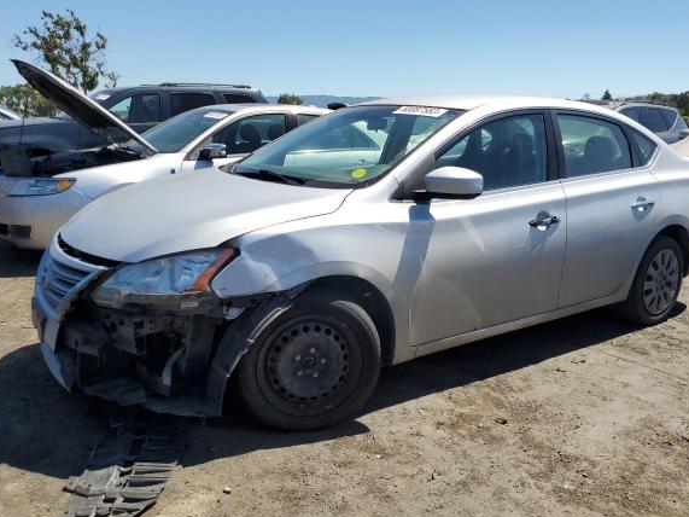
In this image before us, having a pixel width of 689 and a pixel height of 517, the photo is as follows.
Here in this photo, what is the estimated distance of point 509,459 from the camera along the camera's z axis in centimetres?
322

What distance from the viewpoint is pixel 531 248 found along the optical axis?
3993 mm

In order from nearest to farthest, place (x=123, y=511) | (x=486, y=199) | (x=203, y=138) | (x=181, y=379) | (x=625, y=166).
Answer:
(x=123, y=511), (x=181, y=379), (x=486, y=199), (x=625, y=166), (x=203, y=138)

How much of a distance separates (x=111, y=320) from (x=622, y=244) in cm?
335

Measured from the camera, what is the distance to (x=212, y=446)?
10.6 ft

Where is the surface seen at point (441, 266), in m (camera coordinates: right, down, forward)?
(0.53, 0.04, 3.63)

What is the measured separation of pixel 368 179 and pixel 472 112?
856mm

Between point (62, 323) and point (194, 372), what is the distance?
26.9 inches

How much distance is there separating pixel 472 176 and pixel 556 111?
4.38 feet

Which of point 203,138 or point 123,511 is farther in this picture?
point 203,138

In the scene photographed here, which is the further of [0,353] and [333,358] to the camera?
[0,353]

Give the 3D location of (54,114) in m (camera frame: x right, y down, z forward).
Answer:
(-4.29, -2.14, 9.87)

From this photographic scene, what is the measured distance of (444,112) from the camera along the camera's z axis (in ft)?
13.2

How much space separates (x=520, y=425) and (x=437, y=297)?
823mm

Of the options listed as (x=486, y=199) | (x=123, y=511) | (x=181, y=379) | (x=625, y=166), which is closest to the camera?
(x=123, y=511)

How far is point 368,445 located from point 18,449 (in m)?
1.68

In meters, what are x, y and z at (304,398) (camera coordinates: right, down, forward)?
(-0.20, 0.70, 3.33)

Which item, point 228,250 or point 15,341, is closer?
point 228,250

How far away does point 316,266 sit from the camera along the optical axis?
3226mm

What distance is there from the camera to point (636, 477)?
10.1 feet

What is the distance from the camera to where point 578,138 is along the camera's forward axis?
455cm

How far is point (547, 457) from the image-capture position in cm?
325

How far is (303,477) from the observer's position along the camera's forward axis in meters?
3.01
